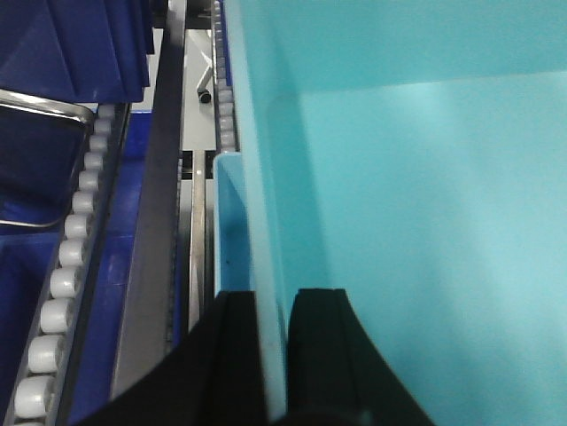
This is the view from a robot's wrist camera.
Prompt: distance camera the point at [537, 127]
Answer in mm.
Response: 218

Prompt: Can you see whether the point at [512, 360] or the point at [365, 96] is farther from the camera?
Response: point at [365, 96]

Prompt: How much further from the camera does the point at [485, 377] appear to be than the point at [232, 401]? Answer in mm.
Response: 112

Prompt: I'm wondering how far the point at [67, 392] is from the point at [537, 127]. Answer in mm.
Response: 393

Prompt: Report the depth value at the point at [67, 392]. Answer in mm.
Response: 370

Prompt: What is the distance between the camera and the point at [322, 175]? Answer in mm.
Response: 217

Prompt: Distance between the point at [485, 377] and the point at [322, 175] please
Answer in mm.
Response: 113

